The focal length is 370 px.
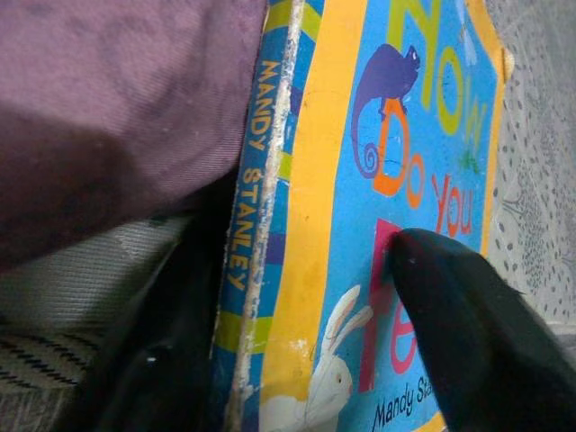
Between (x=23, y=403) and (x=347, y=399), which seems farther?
(x=347, y=399)

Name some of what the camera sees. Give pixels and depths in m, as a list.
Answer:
- blue cover (396, 180): 0.110 m

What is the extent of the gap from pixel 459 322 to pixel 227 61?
0.213 ft

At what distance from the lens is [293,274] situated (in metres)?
0.074

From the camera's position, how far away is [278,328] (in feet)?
0.233

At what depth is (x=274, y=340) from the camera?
70mm

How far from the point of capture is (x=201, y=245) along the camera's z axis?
0.262 feet

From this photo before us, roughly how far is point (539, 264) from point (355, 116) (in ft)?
0.722

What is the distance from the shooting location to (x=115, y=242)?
8.2 centimetres

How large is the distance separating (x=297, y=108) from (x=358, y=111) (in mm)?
25

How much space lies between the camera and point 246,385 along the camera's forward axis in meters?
0.065

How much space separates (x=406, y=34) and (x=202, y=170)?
0.080 meters

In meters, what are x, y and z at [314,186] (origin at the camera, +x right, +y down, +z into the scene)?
(0.005, -0.006, 0.078)

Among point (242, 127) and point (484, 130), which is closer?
point (242, 127)

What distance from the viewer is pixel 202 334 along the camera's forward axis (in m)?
0.067

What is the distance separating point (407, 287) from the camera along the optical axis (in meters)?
0.091

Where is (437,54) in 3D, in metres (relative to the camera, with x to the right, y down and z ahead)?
(0.052, -0.058, 0.130)
